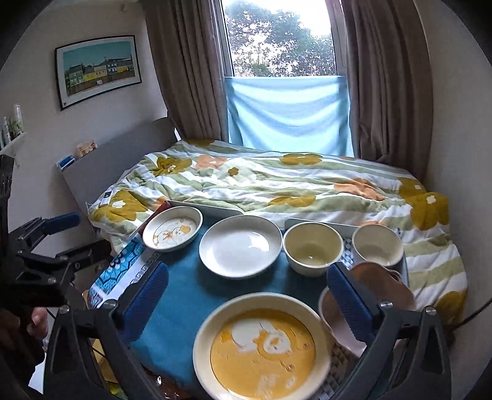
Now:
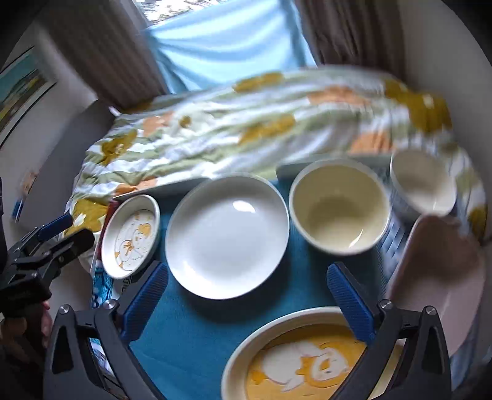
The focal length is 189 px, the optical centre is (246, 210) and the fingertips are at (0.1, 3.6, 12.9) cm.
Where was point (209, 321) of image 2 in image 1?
[207, 293]
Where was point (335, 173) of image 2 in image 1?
[317, 229]
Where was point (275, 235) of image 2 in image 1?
[270, 254]
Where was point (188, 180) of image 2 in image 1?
[230, 210]
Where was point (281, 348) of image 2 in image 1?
[249, 320]
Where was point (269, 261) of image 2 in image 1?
[262, 266]
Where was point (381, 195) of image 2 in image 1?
[340, 248]
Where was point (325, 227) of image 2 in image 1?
[302, 260]
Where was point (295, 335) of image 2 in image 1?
[261, 314]
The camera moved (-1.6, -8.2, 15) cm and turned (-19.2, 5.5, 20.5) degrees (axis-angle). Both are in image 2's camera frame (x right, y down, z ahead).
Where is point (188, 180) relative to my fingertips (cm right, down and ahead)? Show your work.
Match in image 1: (230, 210)
Lens distortion: too large to triangulate
Depth ~ 30.4 cm
Right of the camera ~ -9.8 cm
Down from the camera ~ -5.1 cm
From the fingertips = (right, down, depth) - fingertips = (-9.8, -5.1, 30.4) - (0.1, 3.6, 12.9) = (-9.9, -8.7, 17.5) cm
Between the fingers? no
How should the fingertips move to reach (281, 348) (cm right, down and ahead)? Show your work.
Match in image 1: (249, 320)
Lens distortion: too large to triangulate
Depth ~ 16.9 cm
Right of the camera ~ 4.0 cm
Down from the camera ~ 15.7 cm
From the fingertips = (right, down, depth) - fingertips = (4.0, 15.7, 16.9) - (0.1, 3.6, 12.9) = (3.9, 12.1, 4.0) cm
Between the fingers? no
